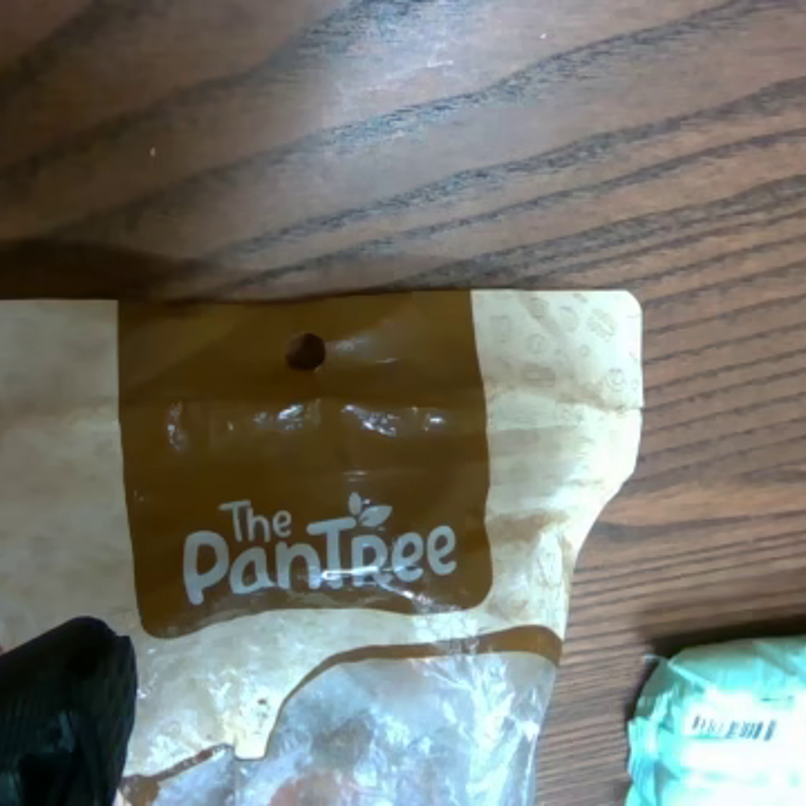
Horizontally speaking, is the barcode right of the tool tip? (Y/N)
Y
how much further does the gripper need to advance to be level with the barcode
Answer in centimetres.
Ignoring sideways offset, the barcode is ahead of the fingertips along the gripper's axis by 8.5 cm.
Where does the barcode lie vertically with respect to the gripper's line of approach, according to the wrist camera (centimetres)?
The up/down move of the end effector in its own frame that lines it up with the barcode is 11.5 cm down.
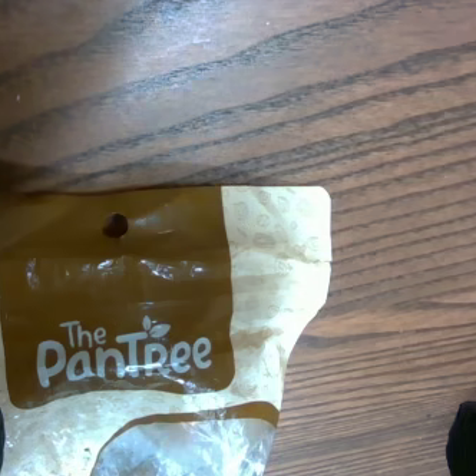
Horizontally speaking, is the packet @ (111, 308) right of the tool tip? (Y/N)
N
how much further does the gripper need to advance to be level with the packet @ (111, 308)
Answer in centimetres.
Ignoring sideways offset, the packet @ (111, 308) is ahead of the fingertips along the gripper's axis by 4.7 cm.
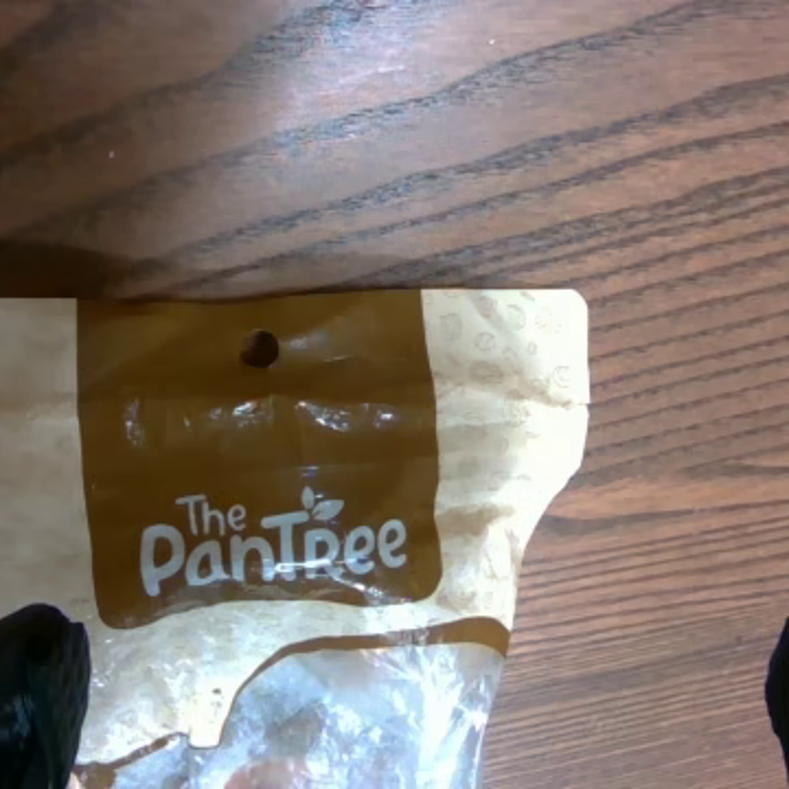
Horizontally speaking, is the packet @ (253, 478) right of the tool tip? (Y/N)
N
how much further does the gripper need to advance to be level with the packet @ (253, 478)
Answer in centimetres.
Ignoring sideways offset, the packet @ (253, 478) is ahead of the fingertips along the gripper's axis by 4.6 cm.
